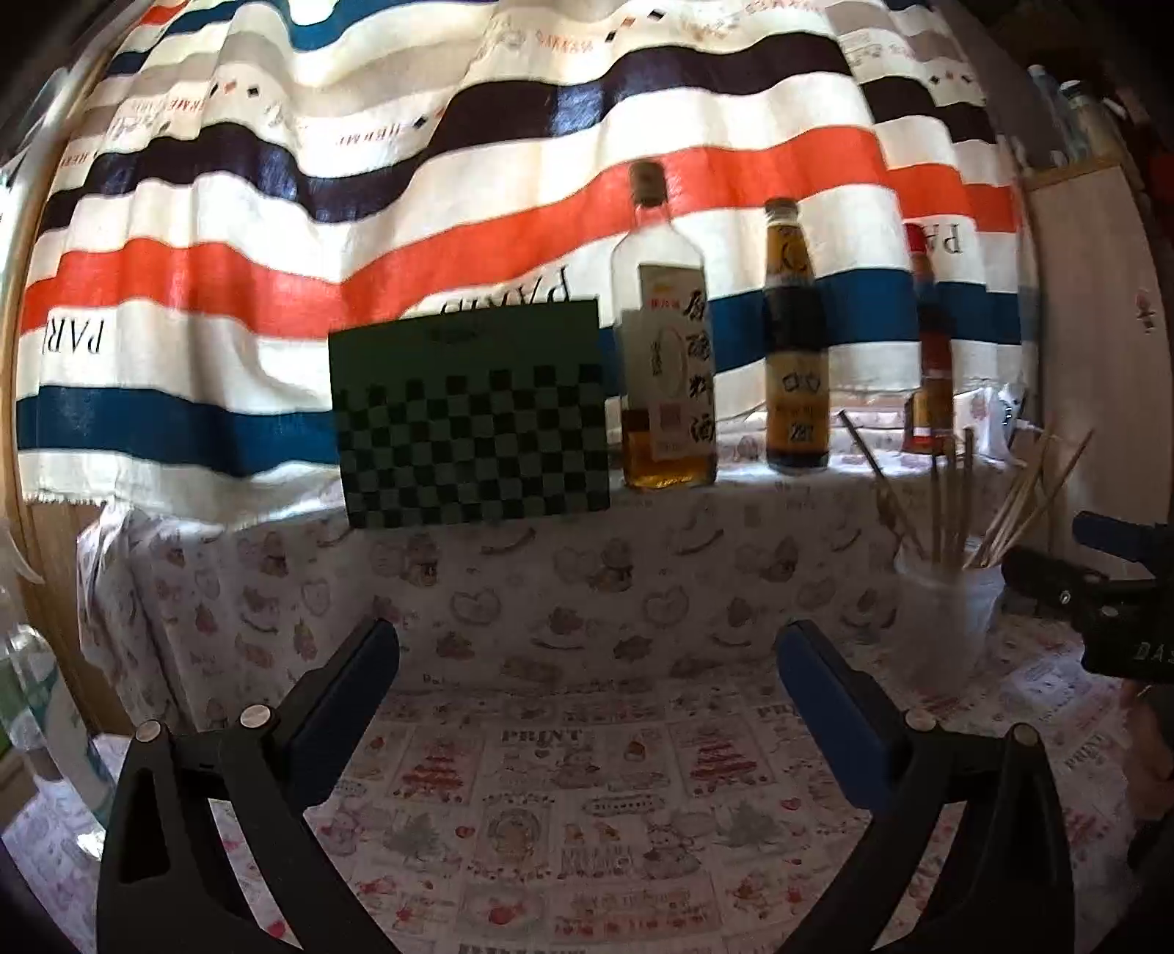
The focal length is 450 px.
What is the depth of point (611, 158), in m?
0.306
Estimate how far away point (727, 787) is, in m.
0.204
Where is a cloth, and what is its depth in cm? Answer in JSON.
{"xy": [275, 173], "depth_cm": 25.9}
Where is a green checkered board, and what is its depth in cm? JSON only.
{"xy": [507, 442], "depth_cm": 26.5}
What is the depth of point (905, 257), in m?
0.280
